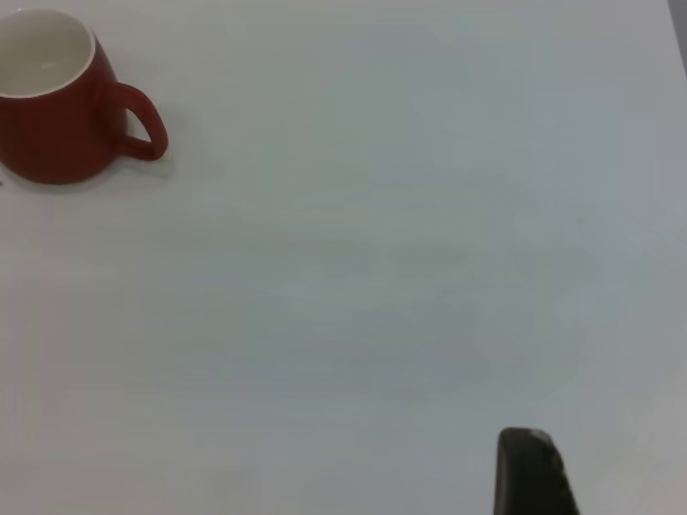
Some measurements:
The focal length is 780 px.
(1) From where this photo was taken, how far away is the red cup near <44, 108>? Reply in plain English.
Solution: Seen from the camera, the red cup near <44, 108> lies at a depth of 48.5 cm.
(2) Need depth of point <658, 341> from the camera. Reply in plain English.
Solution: Point <658, 341> sits 51.2 cm from the camera.
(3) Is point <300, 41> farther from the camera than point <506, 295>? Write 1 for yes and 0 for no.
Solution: 1
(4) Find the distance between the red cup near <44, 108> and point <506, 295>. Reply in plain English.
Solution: The segment joining the red cup near <44, 108> and point <506, 295> has a length of 31.6 cm.
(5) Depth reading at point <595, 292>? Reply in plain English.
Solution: The distance between the lens and point <595, 292> is 52.9 cm.
